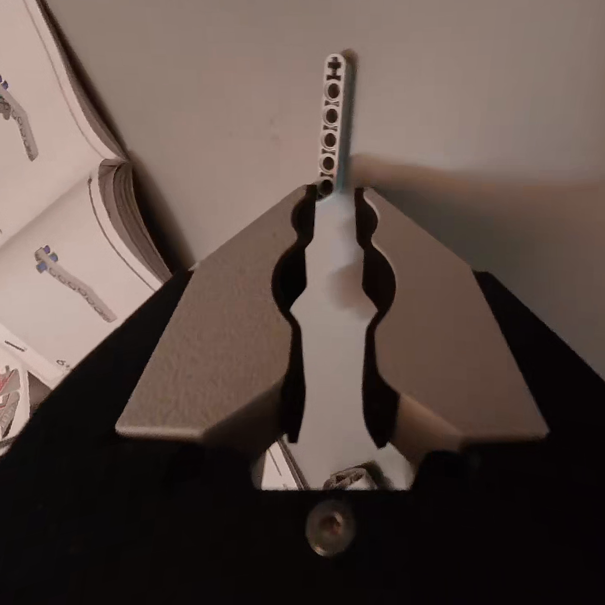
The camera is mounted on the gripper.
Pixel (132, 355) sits 8.1 centimetres from the camera.
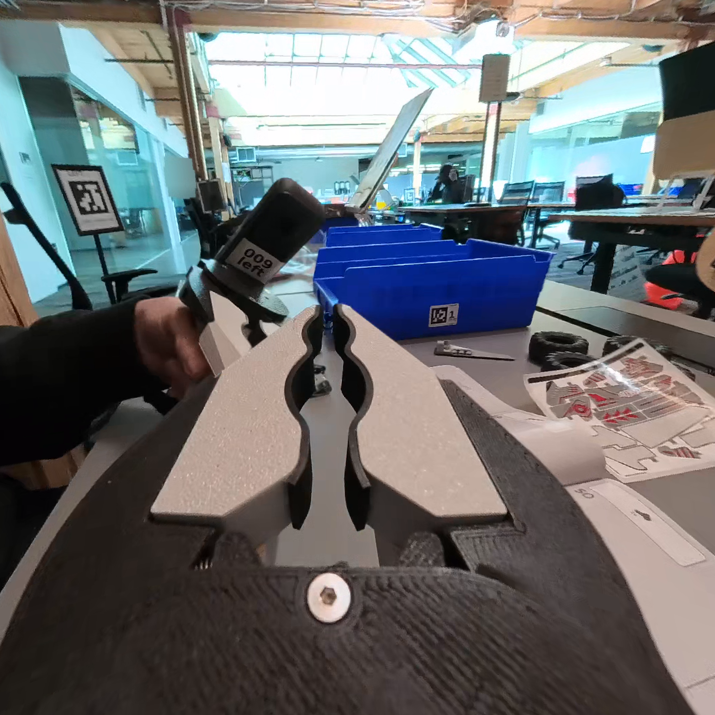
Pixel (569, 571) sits 6.1 centimetres from the camera.
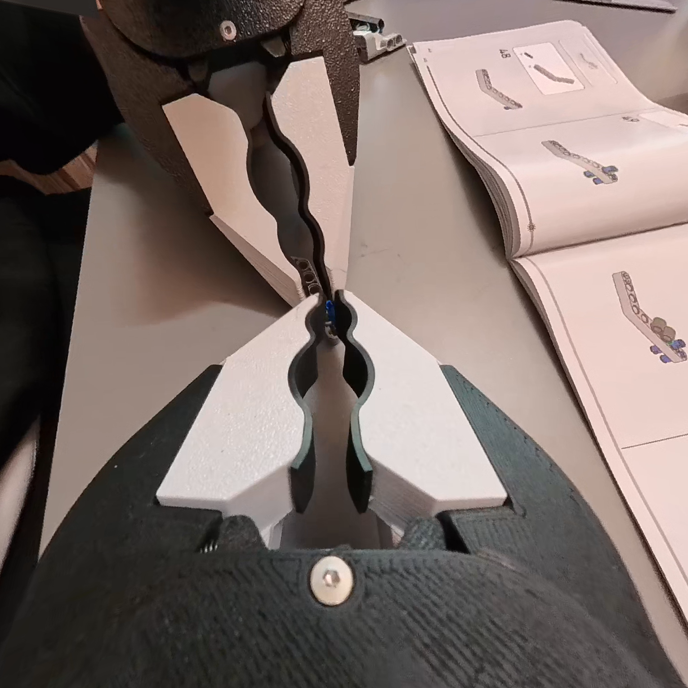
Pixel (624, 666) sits 4.7 centimetres from the camera.
